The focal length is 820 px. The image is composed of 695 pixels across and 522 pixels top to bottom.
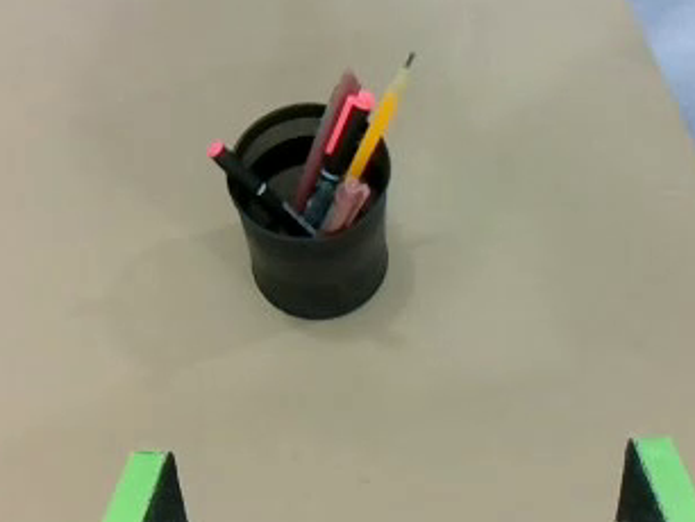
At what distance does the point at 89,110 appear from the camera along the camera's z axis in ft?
1.837

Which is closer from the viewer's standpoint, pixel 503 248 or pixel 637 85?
pixel 503 248

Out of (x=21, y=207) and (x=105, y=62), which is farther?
(x=105, y=62)

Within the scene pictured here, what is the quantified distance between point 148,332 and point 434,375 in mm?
170

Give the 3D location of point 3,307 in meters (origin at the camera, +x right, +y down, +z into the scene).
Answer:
(-0.217, 0.030, 0.491)

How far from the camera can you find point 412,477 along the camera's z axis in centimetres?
43.7

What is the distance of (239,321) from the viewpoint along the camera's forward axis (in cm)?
48.4

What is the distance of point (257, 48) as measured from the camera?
22.82 inches

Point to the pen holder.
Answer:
[316,228]

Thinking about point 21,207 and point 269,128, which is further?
point 21,207

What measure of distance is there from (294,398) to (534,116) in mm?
250

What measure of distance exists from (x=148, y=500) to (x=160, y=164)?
1.424ft

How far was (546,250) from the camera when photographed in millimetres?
497

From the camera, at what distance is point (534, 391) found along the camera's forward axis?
456mm

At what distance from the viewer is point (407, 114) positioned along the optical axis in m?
0.548

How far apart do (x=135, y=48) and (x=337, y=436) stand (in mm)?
325

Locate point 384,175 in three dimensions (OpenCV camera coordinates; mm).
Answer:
(19, -43, 415)

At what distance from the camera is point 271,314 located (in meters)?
0.485
